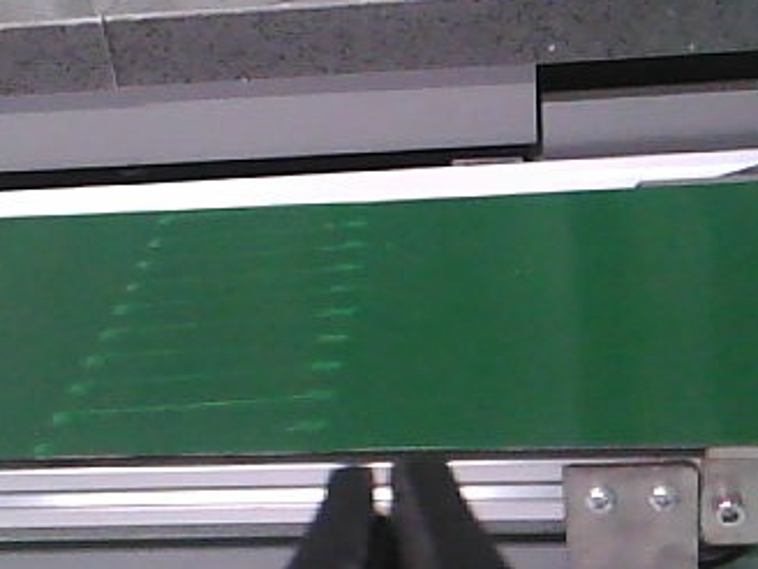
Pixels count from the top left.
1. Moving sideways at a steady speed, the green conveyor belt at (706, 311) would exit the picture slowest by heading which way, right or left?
Left.
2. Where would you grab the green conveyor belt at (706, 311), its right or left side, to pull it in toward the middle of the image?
Left.
